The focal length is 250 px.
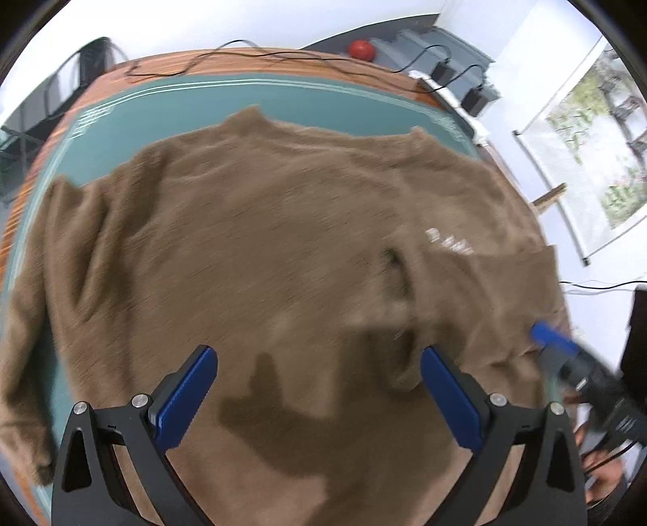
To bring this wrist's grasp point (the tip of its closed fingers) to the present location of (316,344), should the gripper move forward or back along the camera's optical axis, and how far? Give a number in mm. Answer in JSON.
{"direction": "forward", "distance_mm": 35}

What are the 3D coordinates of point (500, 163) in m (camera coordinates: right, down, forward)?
(0.421, -0.259, 0.416)

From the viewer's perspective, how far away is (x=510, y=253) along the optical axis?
0.833ft

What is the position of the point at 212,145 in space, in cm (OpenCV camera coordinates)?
(-10.2, -12.5, 19.8)

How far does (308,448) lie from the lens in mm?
138

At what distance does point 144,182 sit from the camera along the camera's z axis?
6.17 inches

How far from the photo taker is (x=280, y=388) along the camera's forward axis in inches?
5.89

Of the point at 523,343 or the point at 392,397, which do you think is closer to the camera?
the point at 392,397

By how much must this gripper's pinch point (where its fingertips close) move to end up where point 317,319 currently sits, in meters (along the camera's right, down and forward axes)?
(0.000, -0.005, 0.040)

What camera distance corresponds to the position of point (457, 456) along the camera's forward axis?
0.513 ft

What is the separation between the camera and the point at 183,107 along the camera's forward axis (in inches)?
9.54

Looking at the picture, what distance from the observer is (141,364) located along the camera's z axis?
0.419 ft

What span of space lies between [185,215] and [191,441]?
0.161 m

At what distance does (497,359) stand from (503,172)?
436 mm

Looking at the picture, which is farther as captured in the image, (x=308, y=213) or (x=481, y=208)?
(x=481, y=208)

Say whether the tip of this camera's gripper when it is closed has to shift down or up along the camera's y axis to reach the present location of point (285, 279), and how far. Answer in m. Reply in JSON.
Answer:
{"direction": "up", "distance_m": 0.032}

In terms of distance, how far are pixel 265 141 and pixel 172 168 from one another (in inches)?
3.57

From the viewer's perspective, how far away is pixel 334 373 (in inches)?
6.34

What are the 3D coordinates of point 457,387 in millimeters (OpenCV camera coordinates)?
(50, 40, 72)

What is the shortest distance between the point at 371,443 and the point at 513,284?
25.4 centimetres

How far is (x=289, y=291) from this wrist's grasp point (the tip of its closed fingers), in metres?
0.052

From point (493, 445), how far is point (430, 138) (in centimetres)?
31.6

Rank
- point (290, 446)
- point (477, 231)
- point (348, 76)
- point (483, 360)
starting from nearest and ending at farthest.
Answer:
point (290, 446)
point (483, 360)
point (477, 231)
point (348, 76)

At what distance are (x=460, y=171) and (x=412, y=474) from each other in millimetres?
338

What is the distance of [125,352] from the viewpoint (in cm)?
12.5

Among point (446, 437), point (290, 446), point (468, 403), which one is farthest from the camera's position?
point (446, 437)

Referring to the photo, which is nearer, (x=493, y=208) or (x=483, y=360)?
(x=483, y=360)
